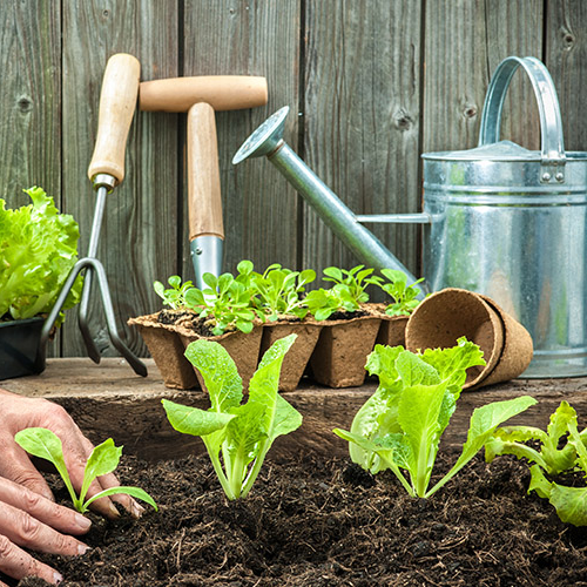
* **distance camera to the curly green lettuce @ [0, 251]:** 1.26 m
